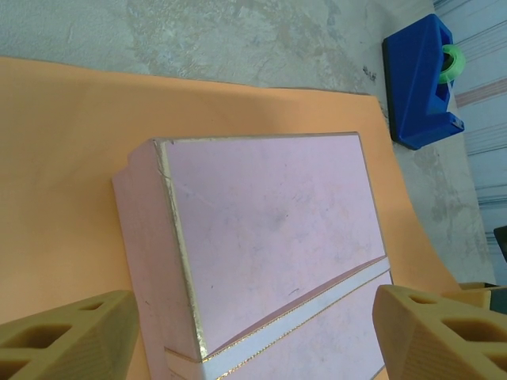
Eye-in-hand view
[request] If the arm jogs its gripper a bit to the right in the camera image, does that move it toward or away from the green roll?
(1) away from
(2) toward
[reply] 2
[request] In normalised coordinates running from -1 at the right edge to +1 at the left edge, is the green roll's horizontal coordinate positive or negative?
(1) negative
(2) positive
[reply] 1
